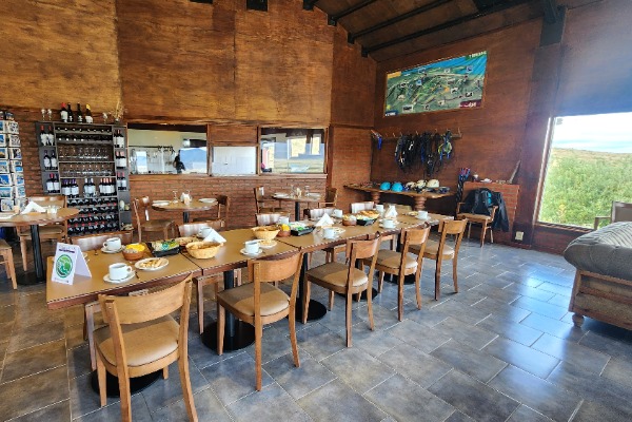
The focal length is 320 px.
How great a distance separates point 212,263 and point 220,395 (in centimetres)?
86

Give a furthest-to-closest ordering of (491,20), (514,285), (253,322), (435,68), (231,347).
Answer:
(435,68) → (491,20) → (514,285) → (231,347) → (253,322)

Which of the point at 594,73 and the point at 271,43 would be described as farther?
the point at 271,43

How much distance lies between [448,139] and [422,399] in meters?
5.60

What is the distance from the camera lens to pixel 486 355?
2625 millimetres

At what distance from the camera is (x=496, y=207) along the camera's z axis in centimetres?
572

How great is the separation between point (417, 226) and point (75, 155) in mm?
5807

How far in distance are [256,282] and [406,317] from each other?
5.91 ft

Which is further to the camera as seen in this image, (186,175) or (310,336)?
(186,175)

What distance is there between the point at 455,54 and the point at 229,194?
17.9ft

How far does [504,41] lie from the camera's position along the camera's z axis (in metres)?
5.80

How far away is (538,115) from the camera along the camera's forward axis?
5488mm

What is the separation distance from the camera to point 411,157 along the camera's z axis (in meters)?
7.38

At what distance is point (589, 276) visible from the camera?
10.1ft

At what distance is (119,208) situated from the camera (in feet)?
19.3

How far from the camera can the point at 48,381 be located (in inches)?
87.2

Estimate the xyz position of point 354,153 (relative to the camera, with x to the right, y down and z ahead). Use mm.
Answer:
(970, -1449, 8172)

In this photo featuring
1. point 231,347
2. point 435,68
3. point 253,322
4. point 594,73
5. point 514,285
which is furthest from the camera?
point 435,68

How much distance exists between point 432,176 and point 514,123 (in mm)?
1857

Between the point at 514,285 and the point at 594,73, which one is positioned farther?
the point at 594,73

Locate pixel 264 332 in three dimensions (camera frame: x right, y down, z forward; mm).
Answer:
(-453, 1079, 2871)

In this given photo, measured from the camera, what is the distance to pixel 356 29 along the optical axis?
7375mm

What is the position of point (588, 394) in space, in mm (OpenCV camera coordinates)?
(1874, 1258, 2229)
